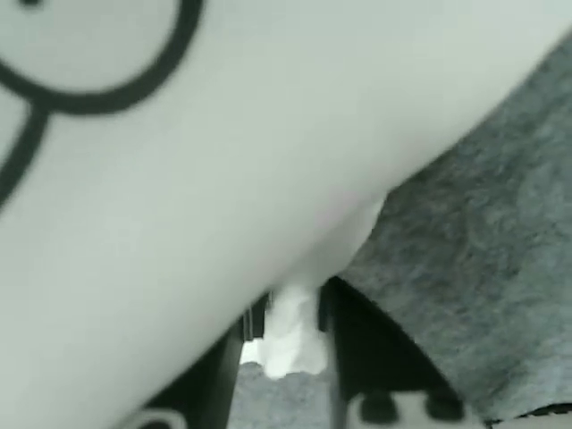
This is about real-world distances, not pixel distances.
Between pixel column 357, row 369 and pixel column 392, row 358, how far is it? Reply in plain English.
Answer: My estimate is 0.9 centimeters.
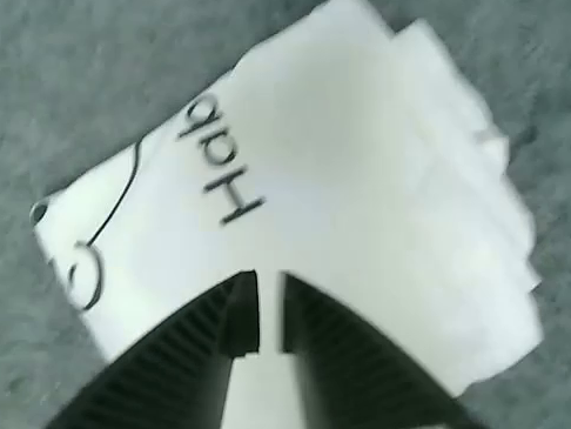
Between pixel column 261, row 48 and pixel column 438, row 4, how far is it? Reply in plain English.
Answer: My estimate is 5.8 centimeters.
